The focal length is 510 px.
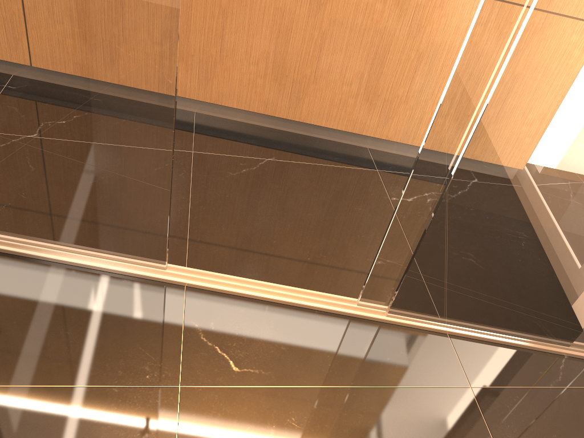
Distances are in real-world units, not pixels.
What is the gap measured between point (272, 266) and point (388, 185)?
944 millimetres

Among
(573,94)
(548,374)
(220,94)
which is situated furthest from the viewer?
(220,94)

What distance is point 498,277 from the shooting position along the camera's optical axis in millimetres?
1768

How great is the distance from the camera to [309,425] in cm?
155

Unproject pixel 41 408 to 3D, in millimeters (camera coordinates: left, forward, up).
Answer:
(708, 1431, -535)

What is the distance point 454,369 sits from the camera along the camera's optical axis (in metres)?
1.82

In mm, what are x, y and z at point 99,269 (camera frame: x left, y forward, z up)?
(705, 1853, -185)

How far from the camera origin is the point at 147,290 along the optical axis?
1.83 m

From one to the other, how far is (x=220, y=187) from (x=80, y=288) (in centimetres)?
83

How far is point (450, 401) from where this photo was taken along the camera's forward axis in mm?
1714

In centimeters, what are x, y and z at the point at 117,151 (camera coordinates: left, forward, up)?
(55, 158, 21)

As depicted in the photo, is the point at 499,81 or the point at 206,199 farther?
the point at 206,199

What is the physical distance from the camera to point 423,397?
1.71 metres

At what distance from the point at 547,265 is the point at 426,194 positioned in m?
0.51

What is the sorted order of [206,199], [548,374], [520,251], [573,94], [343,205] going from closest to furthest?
[573,94]
[520,251]
[548,374]
[206,199]
[343,205]

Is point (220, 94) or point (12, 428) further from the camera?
point (220, 94)

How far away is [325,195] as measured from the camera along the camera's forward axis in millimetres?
2502

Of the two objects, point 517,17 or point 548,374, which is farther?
point 548,374

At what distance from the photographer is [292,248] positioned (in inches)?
84.9

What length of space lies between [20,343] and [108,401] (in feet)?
1.15

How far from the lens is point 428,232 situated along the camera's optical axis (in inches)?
65.5

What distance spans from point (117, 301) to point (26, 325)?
0.29 metres

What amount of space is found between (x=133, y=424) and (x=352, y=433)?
25.7 inches
